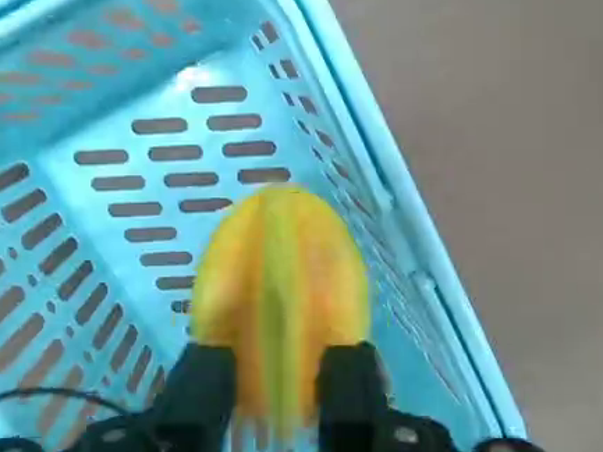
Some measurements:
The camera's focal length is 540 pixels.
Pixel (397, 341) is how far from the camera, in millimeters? 370
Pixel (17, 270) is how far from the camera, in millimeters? 304
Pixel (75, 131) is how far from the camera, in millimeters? 365
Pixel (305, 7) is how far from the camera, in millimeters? 190
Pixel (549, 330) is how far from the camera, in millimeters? 449
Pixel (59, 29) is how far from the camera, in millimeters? 204
